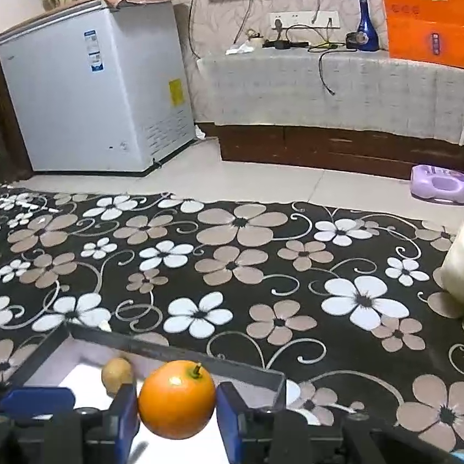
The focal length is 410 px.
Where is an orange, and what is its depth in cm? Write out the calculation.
Pixel: (178, 398)
Endpoints: (176, 360), (176, 439)
Size in pixels = 439 - 360 = 79 px
True size ~ 2.7 cm
Distance from the camera = focal length * true size / size in pixels = 410 * 2.7 / 79 = 14.0 cm
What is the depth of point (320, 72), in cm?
135.1
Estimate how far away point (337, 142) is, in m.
1.504
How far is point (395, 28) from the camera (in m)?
1.110
